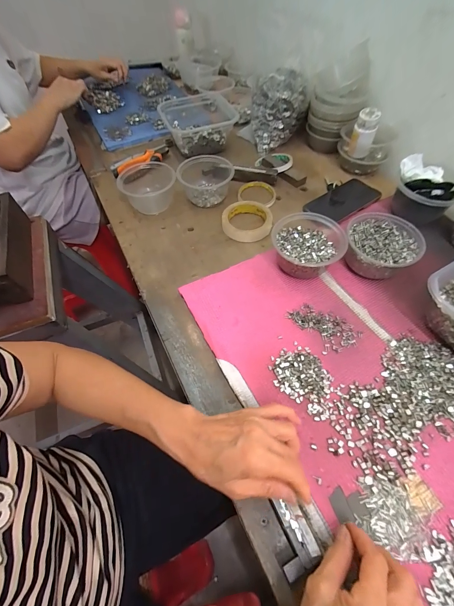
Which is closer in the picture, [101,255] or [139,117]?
[139,117]

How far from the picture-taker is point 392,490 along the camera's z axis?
0.30 metres

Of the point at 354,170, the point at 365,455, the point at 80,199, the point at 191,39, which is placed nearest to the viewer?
the point at 365,455

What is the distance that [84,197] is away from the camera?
33.44 inches

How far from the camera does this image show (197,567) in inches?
27.79

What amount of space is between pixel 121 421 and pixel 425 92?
77.1 cm

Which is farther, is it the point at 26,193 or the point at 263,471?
the point at 26,193

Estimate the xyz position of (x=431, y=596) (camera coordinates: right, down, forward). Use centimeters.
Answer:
(18.9, 27.2, 25.7)

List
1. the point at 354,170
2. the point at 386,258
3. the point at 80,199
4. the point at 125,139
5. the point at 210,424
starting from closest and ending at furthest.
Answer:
1. the point at 210,424
2. the point at 386,258
3. the point at 354,170
4. the point at 125,139
5. the point at 80,199

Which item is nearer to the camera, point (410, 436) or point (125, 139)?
point (410, 436)

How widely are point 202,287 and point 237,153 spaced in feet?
1.48

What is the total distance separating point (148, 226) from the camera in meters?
0.56

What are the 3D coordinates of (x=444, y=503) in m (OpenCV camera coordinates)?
(0.232, 0.214, 0.297)

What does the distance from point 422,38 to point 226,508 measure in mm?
961

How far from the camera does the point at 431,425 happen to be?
0.34m

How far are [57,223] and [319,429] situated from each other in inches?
36.10

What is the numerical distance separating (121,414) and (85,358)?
0.09 meters

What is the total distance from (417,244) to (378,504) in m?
0.36

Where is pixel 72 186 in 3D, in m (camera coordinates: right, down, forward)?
(-0.479, -0.359, 0.834)

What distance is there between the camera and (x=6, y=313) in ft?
1.59

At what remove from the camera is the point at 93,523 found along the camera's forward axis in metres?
0.35

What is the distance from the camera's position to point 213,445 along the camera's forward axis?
0.27 meters

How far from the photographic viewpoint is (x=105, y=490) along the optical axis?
1.258 ft
